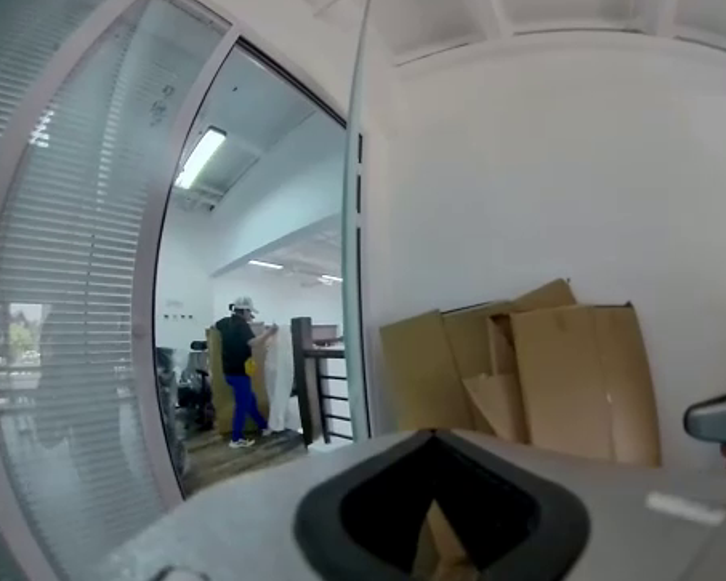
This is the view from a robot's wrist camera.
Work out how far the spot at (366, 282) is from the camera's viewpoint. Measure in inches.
Roughly 47.2 inches from the viewpoint.
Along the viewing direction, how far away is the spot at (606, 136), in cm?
71.3 centimeters from the camera.
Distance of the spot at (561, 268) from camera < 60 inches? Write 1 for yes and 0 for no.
1
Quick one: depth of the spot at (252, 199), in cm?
It's 294.9 centimeters away.
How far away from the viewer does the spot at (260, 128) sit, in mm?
I'd say 2522 millimeters.
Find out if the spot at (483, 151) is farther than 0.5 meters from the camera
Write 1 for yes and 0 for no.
1
